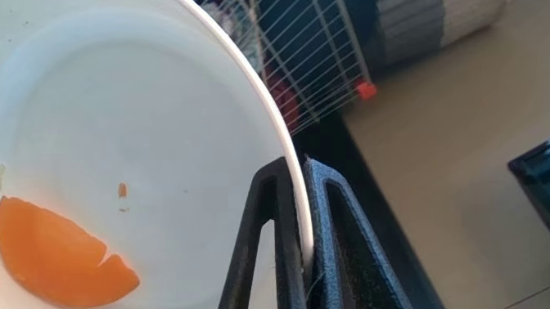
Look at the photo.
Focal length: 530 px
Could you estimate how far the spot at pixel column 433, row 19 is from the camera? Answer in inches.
Approximately 38.1 inches
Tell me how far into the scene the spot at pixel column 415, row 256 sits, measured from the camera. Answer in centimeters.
Approximately 86.3 centimeters
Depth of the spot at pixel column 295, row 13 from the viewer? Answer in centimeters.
Approximately 88.3 centimeters
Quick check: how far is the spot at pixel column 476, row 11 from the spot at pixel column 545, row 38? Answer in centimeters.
Approximately 13.8 centimeters
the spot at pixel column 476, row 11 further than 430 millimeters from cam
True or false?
True
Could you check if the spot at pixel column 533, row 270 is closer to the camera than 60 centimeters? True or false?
False
